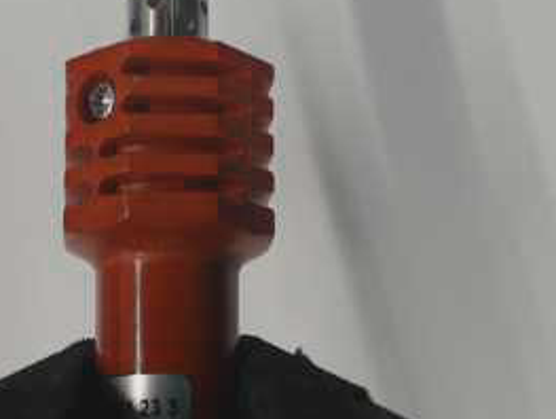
> Compute the depth of the soldering iron @ (x=165, y=225) in camera coordinates.
About 14.9 centimeters.
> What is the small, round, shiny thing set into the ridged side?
It is a metal screw.
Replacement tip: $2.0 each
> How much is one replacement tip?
$2.0
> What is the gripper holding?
It seems to be holding an orange tool with a metal shaft.
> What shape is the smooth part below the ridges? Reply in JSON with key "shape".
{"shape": "cylinder"}
> whats closer to the camera the surface at (x=13, y=276) or the surface at (x=157, y=64)
Closer: the surface at (x=157, y=64)
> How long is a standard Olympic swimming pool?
A standard Olympic swimming pool is 50 metres long.
> What's the distance to the surface at (x=11, y=147) from the camera position?
Around 21.4 centimeters.
> How far do you reckon the soldering iron @ (x=165, y=225) is from the surface at (x=56, y=117)?
Roughly 7.1 centimeters in a straight line.
